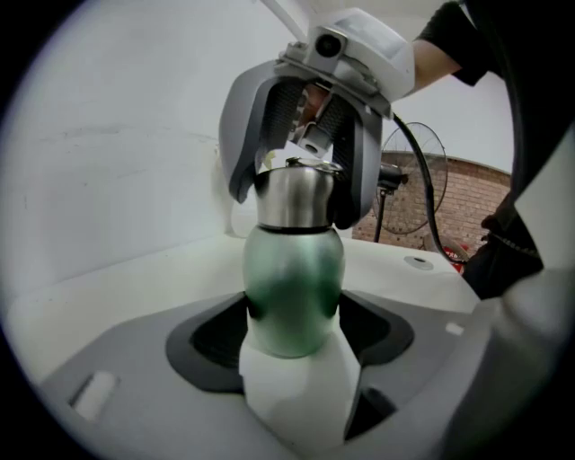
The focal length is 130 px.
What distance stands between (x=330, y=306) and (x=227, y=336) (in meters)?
0.076

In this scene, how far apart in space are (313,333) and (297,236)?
6.8 centimetres

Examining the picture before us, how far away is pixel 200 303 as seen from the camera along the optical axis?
0.077 m

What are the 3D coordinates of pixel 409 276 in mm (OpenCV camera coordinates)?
(199, 77, 172)

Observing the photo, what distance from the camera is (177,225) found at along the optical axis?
290mm

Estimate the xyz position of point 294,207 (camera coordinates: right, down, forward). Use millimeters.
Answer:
(3, -13, 76)

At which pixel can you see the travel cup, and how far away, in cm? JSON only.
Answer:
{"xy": [294, 288], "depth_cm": 8.0}

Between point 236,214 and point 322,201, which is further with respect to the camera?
point 236,214

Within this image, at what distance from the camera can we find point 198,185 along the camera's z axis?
1.043 ft

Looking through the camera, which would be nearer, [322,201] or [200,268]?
[322,201]

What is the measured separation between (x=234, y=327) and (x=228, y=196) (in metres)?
0.396

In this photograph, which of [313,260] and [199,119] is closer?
[313,260]

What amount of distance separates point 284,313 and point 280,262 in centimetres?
3.9

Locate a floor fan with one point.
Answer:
[418,181]

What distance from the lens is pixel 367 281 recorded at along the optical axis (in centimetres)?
17.6

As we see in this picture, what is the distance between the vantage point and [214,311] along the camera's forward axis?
7.0 centimetres

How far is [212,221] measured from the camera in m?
0.373

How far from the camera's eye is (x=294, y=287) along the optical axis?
0.079m

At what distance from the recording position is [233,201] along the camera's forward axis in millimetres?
419
